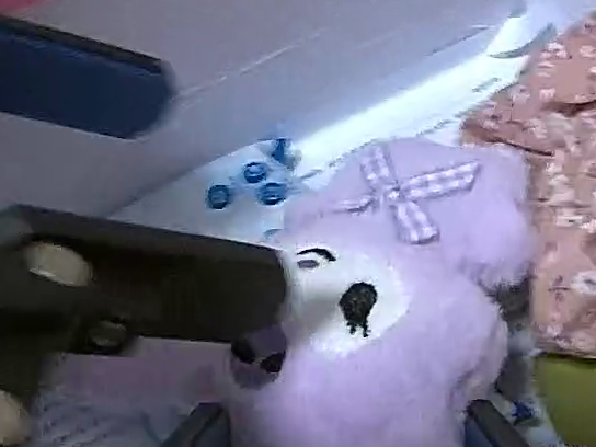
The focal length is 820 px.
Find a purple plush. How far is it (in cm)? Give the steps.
Pixel: (430, 194)
Edges: (335, 170), (531, 228)
Apparent size = √((531 − 335)² + (228 − 170)²) = 204 px
Real size ≈ 4.6 cm
Distance from the camera = focal length × real size ÷ apparent size = 820 × 4.6 ÷ 204 = 18.5 cm
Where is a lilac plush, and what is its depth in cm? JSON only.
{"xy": [393, 337], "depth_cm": 13.9}
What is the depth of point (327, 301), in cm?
14.6
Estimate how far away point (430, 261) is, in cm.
15.2
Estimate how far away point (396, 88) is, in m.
0.28
